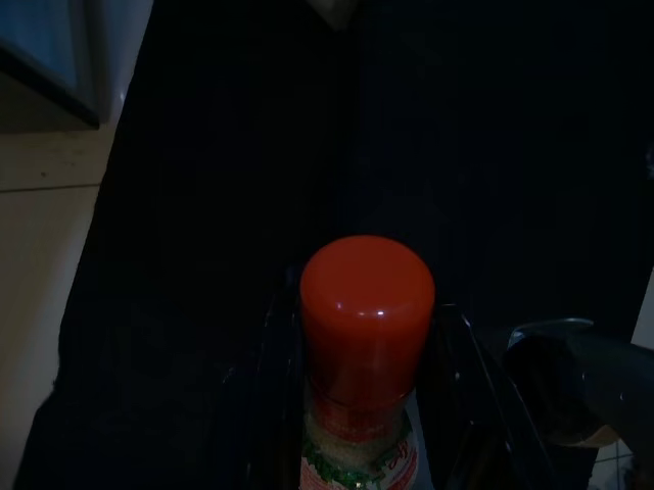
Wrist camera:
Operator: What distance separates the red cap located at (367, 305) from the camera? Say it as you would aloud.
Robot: seven centimetres
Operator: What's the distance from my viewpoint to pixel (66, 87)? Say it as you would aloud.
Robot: fifty-one centimetres
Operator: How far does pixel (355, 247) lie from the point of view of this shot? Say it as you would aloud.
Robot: eight centimetres
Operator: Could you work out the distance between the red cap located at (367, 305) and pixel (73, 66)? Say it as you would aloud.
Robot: sixty-two centimetres
